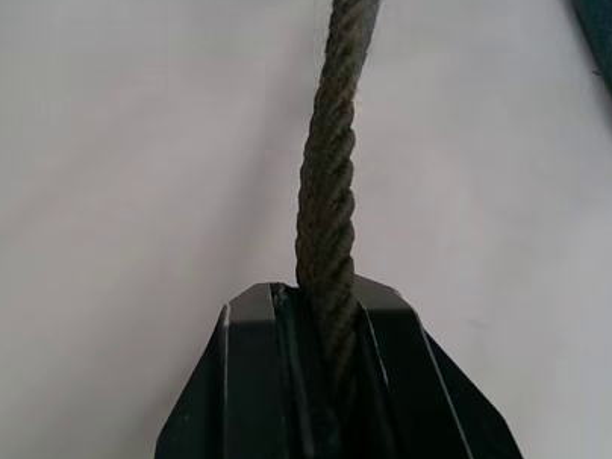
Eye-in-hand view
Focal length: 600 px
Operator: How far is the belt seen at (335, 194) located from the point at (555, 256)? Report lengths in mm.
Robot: About 148 millimetres.
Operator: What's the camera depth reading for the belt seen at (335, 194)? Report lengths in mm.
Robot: About 77 millimetres.
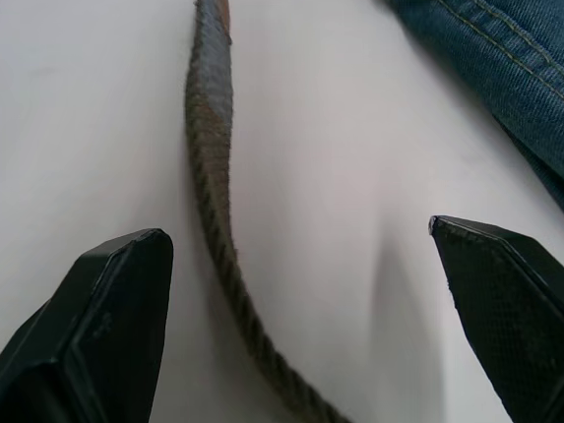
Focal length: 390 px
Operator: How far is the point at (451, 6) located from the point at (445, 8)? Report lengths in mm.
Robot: About 2 millimetres.
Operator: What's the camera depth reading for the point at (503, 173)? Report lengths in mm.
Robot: About 149 millimetres.
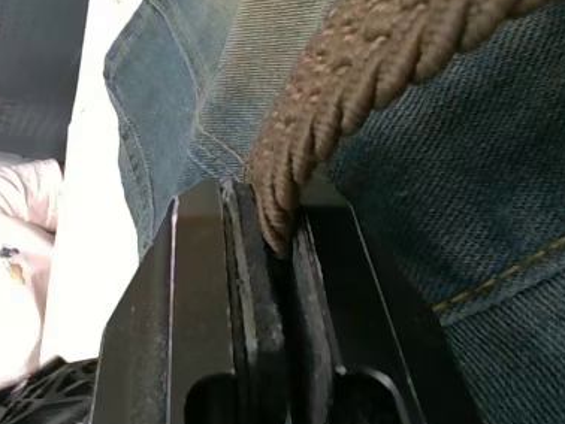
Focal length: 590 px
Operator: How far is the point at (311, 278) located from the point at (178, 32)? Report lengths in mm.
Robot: About 237 millimetres.
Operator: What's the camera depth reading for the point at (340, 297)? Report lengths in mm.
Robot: About 65 millimetres.
